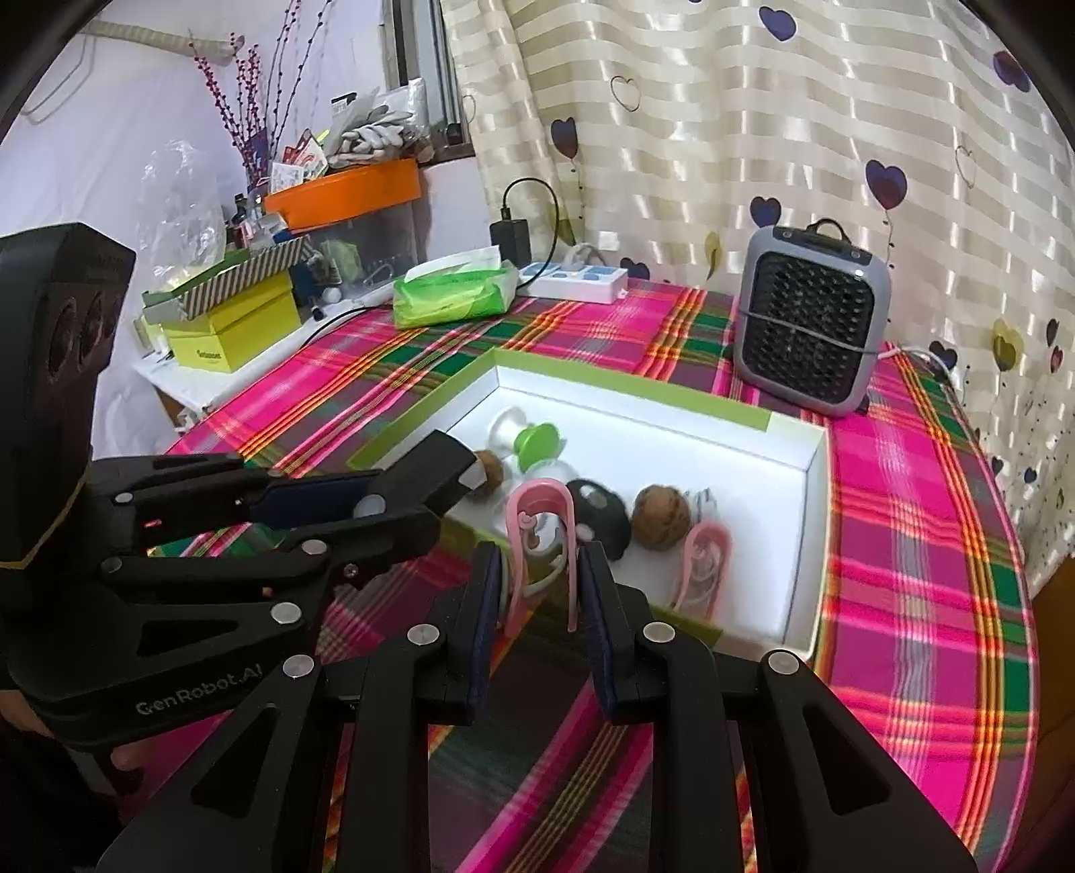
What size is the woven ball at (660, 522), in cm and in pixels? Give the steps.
Real size ≈ 3.1 cm
Edges: (660, 485), (660, 550)
Size in pixels = 550 − 485 = 65 px
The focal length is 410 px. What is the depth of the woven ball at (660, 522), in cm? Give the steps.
Distance from the camera = focal length × real size / size in pixels = 410 × 3.1 / 65 = 19.6 cm
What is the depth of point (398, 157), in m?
0.519
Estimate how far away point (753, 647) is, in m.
0.123
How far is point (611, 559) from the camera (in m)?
0.184
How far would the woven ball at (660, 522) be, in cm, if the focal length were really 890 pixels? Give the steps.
Distance from the camera = focal length × real size / size in pixels = 890 × 3.1 / 65 = 42.4 cm
